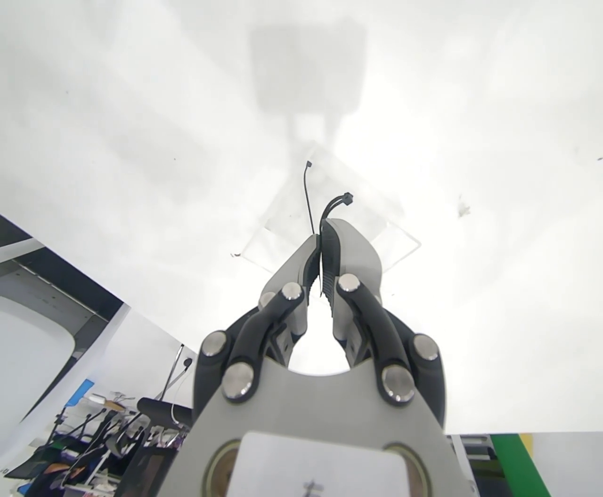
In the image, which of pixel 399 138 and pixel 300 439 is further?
pixel 399 138

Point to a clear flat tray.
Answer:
(391,226)

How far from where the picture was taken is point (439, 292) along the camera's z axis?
215mm

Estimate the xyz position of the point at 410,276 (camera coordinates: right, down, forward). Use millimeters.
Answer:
(90, 44, 208)

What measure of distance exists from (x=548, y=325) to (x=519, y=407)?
19.1 cm

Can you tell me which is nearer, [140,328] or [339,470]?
[339,470]

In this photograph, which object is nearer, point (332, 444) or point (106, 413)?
point (332, 444)

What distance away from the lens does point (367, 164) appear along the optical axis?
0.156m

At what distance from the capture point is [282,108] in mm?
143

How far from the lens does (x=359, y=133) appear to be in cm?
14.6

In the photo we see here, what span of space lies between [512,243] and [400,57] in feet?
0.553

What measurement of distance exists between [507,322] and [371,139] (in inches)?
9.51

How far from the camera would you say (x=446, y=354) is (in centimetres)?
26.6

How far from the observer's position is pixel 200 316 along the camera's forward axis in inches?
11.34

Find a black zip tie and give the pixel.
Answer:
(336, 203)

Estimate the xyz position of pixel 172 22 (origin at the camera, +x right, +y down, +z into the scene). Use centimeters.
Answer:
(-8.8, -12.6, 12.5)

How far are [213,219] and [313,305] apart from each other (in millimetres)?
147

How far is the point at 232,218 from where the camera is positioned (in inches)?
7.75

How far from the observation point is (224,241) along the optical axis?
0.697ft
